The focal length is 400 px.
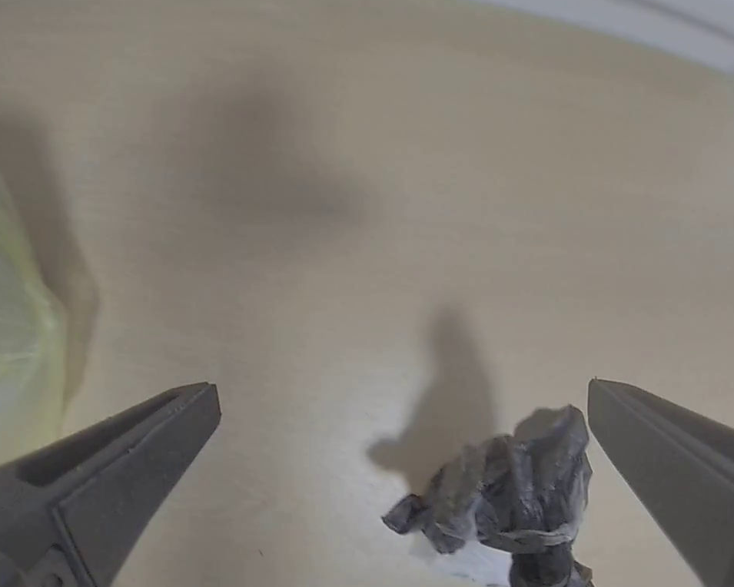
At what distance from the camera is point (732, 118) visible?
1.265ft

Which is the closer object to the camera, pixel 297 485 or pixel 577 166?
pixel 297 485

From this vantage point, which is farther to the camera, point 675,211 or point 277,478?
point 675,211

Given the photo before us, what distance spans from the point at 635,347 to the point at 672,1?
384 millimetres

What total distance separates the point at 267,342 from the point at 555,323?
251 millimetres

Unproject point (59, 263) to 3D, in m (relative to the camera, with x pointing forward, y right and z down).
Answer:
(0.323, -0.287, -0.013)

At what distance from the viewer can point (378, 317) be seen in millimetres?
335

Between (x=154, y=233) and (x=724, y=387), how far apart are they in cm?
60.2

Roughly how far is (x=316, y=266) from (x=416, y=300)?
88 mm

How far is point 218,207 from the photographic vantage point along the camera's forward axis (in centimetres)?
33.4

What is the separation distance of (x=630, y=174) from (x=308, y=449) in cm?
41.6

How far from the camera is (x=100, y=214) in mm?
328

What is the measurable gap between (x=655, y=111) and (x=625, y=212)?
0.513 ft

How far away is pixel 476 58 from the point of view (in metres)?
0.362

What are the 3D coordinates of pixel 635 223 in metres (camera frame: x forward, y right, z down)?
(0.359, 0.280, -0.061)

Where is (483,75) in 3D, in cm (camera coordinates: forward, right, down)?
(36.1, 12.2, -22.3)

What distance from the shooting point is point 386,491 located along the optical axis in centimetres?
32.5

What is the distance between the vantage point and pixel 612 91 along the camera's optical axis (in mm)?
371

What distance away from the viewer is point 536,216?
1.153ft

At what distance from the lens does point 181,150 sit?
0.336 m
